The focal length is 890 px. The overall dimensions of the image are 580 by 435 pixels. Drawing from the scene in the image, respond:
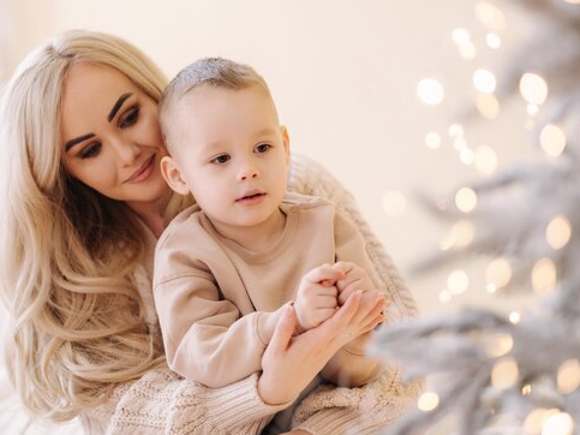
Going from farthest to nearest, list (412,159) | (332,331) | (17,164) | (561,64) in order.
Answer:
1. (412,159)
2. (17,164)
3. (332,331)
4. (561,64)

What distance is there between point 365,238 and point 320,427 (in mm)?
349

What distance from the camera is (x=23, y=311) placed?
4.94 ft

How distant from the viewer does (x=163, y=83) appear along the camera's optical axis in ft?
4.99

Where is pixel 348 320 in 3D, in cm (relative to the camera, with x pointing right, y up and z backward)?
(7, -13, -111)

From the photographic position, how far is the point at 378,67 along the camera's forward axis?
2248 millimetres

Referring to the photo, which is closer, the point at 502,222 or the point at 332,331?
the point at 502,222

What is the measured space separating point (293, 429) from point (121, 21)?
183 centimetres

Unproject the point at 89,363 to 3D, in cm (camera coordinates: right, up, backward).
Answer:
(-33, -24, -146)

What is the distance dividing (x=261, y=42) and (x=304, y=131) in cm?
27

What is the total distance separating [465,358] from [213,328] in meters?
0.53

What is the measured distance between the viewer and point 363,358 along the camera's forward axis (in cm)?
127

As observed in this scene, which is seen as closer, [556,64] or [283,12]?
[556,64]

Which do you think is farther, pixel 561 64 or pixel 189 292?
pixel 189 292

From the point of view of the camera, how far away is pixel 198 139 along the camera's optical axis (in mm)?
1229

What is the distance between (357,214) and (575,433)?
82cm

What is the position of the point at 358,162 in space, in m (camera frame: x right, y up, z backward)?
(0.18, 0.15, -2.37)

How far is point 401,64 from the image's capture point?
7.19ft

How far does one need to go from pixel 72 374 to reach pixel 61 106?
432 millimetres

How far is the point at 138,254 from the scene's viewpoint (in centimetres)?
156

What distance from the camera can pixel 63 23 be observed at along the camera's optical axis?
9.68 ft

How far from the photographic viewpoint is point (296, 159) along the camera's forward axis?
1.61 m

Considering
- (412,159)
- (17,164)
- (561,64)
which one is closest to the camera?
(561,64)
